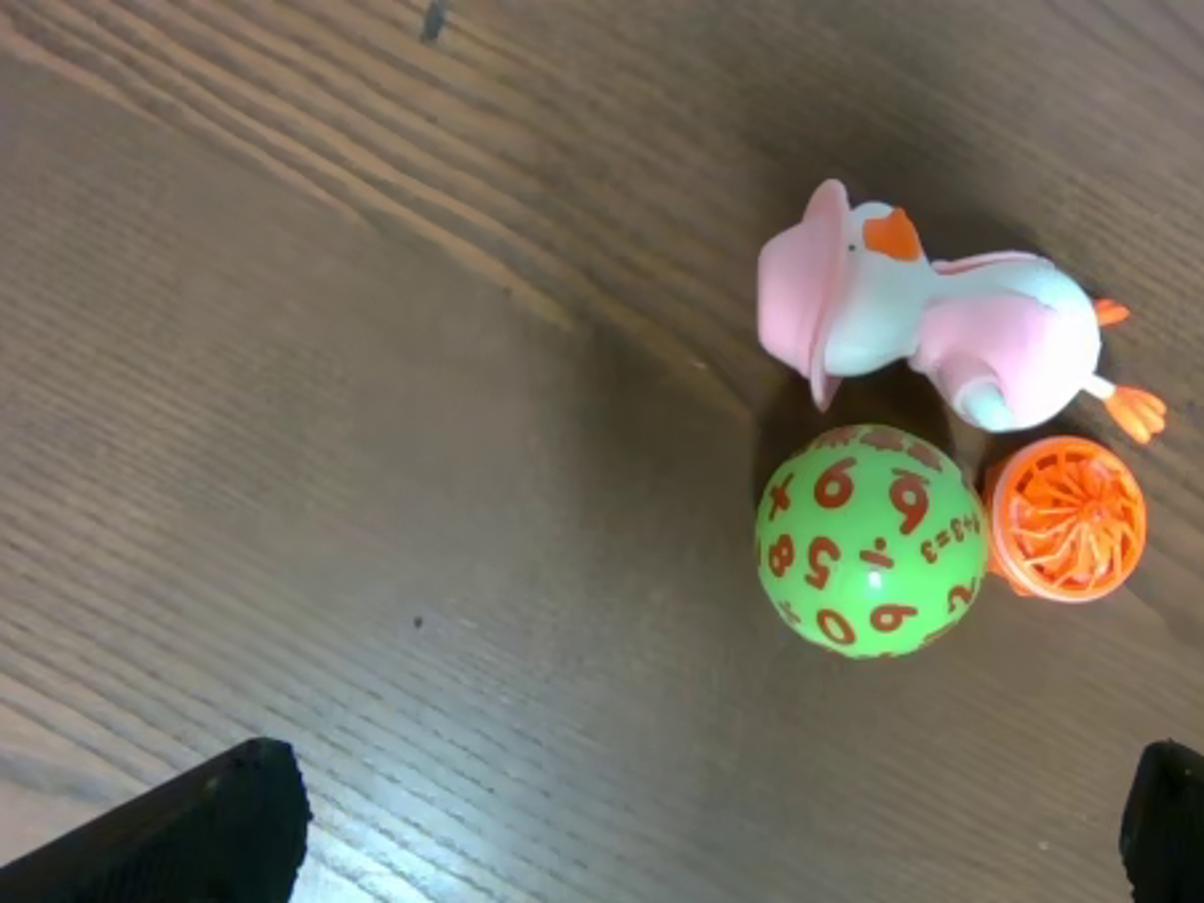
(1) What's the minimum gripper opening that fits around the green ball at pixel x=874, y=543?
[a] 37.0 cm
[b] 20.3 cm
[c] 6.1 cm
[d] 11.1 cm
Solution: c
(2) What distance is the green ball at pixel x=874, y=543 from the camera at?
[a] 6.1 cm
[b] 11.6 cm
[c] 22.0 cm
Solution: c
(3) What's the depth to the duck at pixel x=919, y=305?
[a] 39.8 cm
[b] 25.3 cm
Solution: b
